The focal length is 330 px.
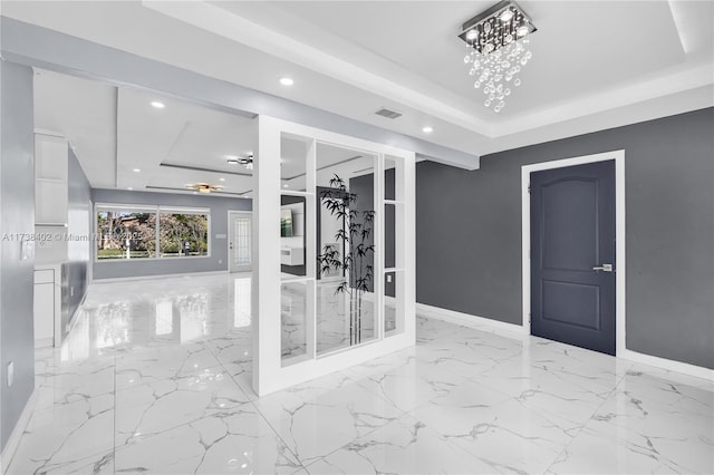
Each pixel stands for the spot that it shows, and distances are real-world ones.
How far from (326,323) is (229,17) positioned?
13.3ft

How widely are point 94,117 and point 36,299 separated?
89.5 inches

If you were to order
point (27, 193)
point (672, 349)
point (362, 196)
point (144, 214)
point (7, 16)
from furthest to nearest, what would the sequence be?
point (144, 214) → point (362, 196) → point (672, 349) → point (27, 193) → point (7, 16)

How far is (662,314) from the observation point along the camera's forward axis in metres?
3.41

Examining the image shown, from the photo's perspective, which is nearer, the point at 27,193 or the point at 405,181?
the point at 27,193

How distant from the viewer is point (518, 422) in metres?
2.40

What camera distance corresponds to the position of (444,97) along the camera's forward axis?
11.0 ft

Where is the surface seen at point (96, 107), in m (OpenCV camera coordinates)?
(-2.79, -1.39, 3.50)

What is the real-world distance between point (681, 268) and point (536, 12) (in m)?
2.99

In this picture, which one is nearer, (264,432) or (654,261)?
(264,432)

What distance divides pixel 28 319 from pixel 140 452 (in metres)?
1.43

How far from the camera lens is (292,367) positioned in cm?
299

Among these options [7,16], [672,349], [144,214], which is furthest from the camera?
[144,214]

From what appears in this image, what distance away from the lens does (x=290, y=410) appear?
2.54 m

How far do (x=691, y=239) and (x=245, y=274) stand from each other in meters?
10.3

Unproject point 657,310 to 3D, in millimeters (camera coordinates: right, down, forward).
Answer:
(3165, 769, 3441)

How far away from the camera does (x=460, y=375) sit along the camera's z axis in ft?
10.5

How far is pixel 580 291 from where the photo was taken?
158 inches

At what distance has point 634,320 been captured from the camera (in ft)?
11.8

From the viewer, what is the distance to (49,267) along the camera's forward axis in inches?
160

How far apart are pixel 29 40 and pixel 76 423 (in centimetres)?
253

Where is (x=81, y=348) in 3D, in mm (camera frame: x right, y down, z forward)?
(-3264, 1318, 3881)

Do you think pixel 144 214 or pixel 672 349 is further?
pixel 144 214
